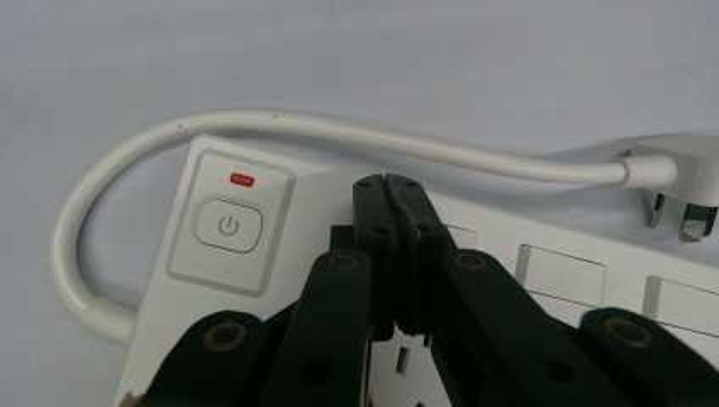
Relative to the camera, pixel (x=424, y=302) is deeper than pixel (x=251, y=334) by 0.8 inches.
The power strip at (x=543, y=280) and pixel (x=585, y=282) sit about 0.6 inches from each other.
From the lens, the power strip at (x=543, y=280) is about 4.5 inches away.
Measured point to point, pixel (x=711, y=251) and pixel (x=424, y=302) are 5.6 inches apart.
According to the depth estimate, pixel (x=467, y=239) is 4.5 inches from the camera.
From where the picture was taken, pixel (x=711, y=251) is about 5.7 inches away.
